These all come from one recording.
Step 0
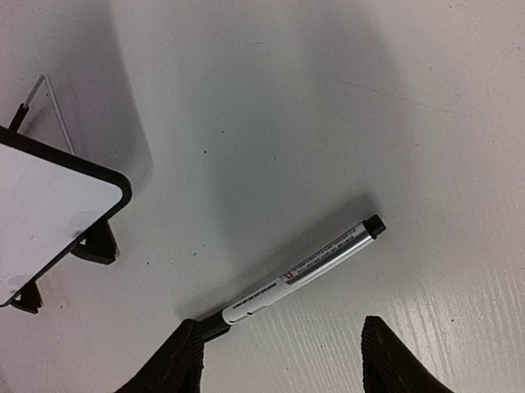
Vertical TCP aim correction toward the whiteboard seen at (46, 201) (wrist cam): up
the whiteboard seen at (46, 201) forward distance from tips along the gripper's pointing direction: 5.9 centimetres
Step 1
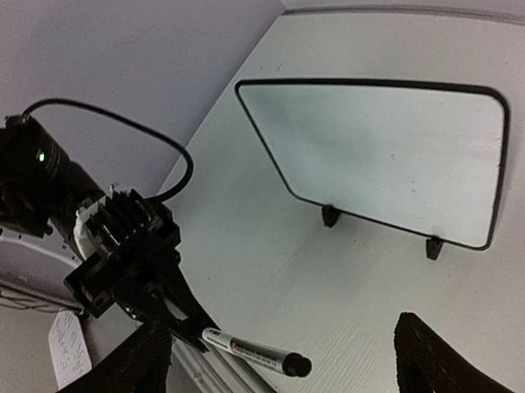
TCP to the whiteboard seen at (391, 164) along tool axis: 21.5 centimetres
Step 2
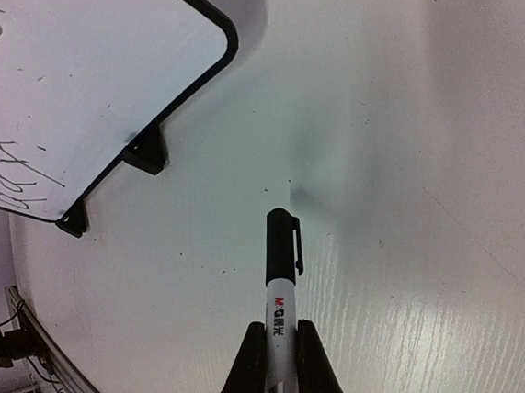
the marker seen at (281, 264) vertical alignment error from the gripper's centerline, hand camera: up: 0.7 centimetres
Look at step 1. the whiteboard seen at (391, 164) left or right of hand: right
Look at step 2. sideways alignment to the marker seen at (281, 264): left: 0.3 centimetres
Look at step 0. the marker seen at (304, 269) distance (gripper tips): 6.0 centimetres
